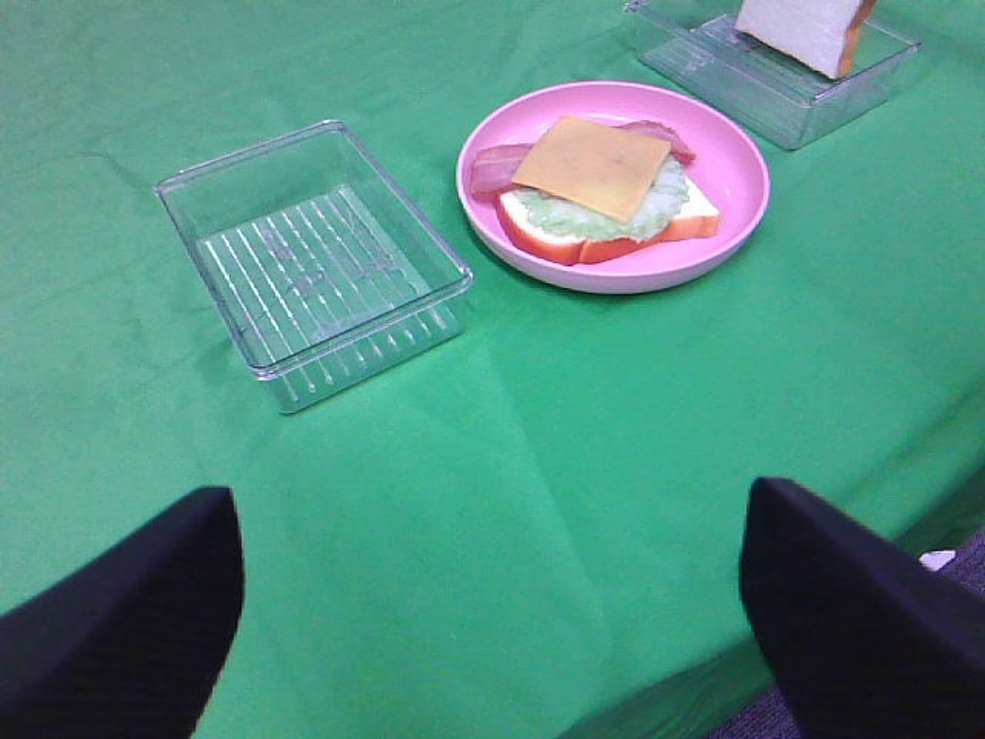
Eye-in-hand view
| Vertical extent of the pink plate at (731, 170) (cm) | 3.1 |
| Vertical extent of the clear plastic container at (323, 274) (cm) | 5.0 |
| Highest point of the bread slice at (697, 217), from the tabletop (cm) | 2.4 |
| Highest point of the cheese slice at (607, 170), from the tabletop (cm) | 3.6 |
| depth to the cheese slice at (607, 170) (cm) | 51.5 |
